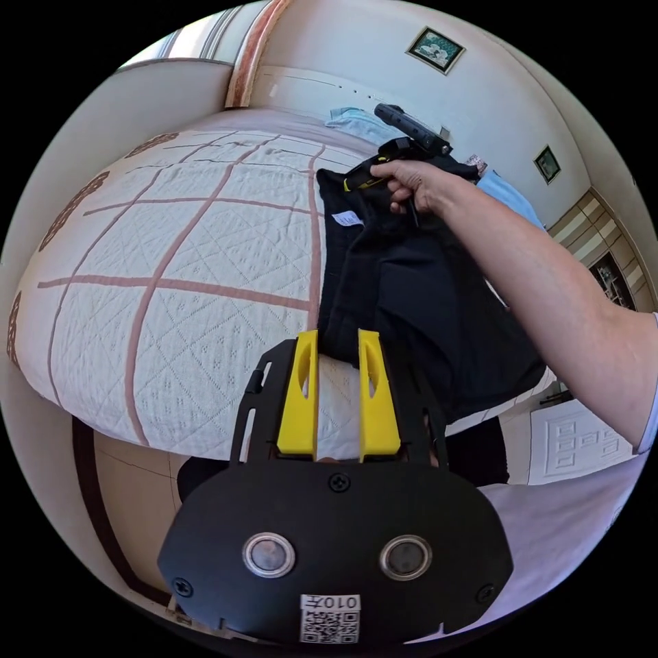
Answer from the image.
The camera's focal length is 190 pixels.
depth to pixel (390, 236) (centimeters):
29.7
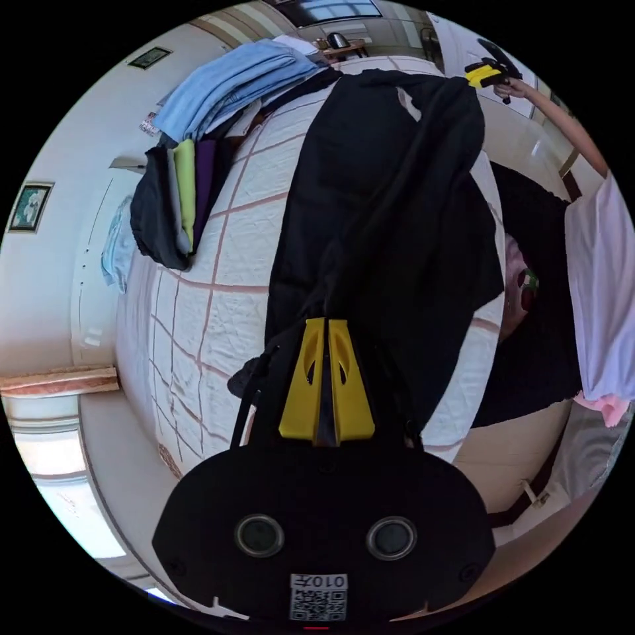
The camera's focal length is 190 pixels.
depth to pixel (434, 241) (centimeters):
21.4
